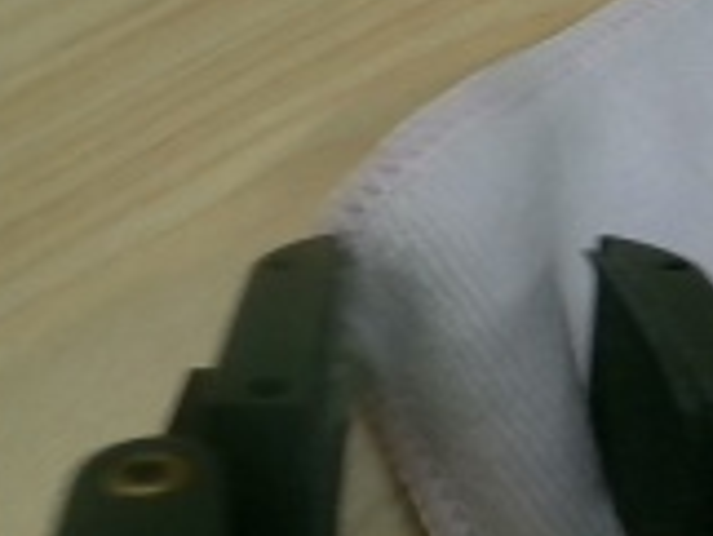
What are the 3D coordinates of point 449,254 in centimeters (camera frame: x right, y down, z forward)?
(0.9, -0.1, 9.8)

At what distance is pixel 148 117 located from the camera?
12.6 cm

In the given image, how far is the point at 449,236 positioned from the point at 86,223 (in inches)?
1.84

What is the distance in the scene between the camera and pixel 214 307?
0.381ft

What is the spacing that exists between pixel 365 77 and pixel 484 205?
41 millimetres

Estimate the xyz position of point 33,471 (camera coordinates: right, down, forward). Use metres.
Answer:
(-0.035, 0.022, 0.104)

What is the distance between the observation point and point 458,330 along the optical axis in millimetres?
95

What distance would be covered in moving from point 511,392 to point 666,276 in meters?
0.019

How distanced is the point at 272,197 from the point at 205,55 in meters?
0.024

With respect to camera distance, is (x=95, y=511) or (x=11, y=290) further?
(x=11, y=290)

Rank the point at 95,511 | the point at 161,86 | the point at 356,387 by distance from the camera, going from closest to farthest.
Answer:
the point at 95,511
the point at 356,387
the point at 161,86

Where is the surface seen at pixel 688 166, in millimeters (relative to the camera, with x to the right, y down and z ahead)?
(43, -13, 124)

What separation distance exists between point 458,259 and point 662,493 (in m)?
0.031

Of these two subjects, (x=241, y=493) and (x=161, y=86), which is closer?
(x=241, y=493)

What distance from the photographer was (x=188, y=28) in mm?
133

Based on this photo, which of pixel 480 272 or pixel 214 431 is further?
pixel 480 272

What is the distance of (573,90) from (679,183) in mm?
18

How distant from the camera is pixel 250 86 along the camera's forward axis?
0.131 metres

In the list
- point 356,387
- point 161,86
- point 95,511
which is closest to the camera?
point 95,511

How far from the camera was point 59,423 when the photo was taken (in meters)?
0.107

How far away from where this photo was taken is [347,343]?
0.096 meters

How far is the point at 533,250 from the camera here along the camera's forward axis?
0.102 meters

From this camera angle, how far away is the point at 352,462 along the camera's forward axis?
0.311ft
